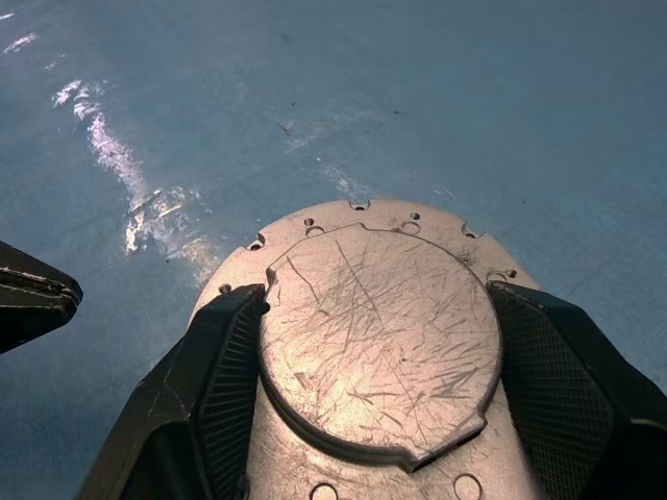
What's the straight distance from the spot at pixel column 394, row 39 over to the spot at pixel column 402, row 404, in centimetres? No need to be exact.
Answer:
I'd say 25 cm.
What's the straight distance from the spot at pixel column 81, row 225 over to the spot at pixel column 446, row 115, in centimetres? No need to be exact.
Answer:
I'd say 19 cm.
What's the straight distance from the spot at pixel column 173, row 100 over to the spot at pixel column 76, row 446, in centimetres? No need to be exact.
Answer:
I'd say 18 cm.
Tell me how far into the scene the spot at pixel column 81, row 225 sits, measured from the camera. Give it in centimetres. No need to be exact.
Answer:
I'd estimate 18 cm.
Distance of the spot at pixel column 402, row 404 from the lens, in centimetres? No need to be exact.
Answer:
8 cm or so.
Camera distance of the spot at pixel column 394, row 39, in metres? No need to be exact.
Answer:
Close to 0.27 m.
